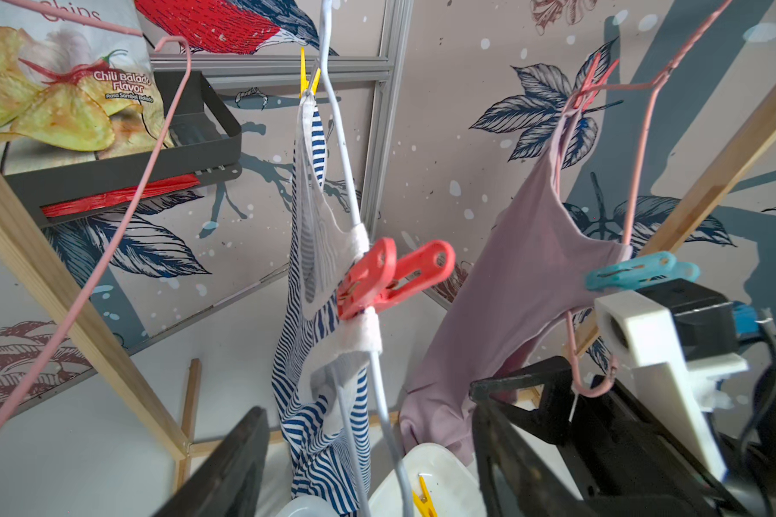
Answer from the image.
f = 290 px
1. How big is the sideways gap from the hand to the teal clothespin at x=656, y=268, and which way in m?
right 0.169 m
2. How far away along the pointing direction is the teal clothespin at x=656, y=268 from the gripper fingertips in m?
roughly 0.084 m
